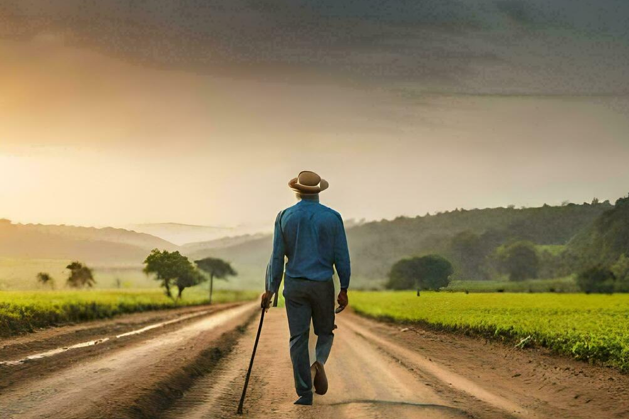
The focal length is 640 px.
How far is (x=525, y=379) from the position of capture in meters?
11.5

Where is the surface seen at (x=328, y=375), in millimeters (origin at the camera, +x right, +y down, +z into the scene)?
(233, 2836, 10722)

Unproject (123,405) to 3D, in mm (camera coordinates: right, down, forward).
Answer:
(-2227, 2286, 7216)

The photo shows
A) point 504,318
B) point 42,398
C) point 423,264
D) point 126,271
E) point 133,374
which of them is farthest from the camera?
point 423,264

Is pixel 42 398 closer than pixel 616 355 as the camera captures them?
Yes

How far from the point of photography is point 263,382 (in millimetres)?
10065

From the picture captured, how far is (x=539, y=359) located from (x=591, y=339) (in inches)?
46.1

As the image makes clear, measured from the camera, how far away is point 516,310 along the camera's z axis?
24374 mm

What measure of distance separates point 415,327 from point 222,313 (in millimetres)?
15106

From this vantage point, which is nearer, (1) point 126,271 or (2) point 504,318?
(2) point 504,318

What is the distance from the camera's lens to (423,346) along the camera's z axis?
58.7 feet

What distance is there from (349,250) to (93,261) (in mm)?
25684

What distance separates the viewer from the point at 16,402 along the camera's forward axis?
756cm

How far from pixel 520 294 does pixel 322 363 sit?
3898cm

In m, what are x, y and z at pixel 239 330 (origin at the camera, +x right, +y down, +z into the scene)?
(-2.70, 4.34, 22.41)

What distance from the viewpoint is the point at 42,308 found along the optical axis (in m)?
23.6

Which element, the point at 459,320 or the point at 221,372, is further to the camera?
the point at 459,320

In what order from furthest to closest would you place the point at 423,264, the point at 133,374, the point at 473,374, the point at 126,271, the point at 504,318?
the point at 423,264 > the point at 126,271 > the point at 504,318 > the point at 473,374 > the point at 133,374

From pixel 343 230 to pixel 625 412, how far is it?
4.40m

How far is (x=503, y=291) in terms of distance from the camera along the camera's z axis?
148ft

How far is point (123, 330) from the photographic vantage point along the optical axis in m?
21.8

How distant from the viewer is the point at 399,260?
62308mm

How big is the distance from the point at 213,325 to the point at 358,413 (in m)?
17.7
